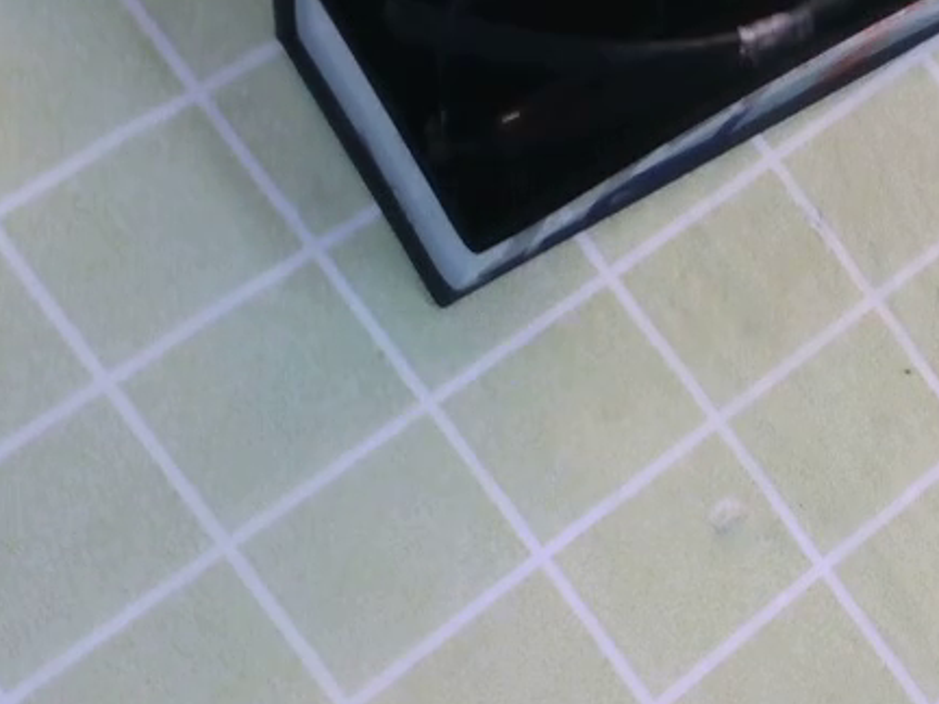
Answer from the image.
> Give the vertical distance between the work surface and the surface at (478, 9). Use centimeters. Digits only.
3.5
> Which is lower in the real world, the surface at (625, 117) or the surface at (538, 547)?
surface at (538, 547)
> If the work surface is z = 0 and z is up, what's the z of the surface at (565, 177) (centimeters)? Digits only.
3.5
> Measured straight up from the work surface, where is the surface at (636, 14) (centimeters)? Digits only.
3.5
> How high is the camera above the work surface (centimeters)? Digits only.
27.3
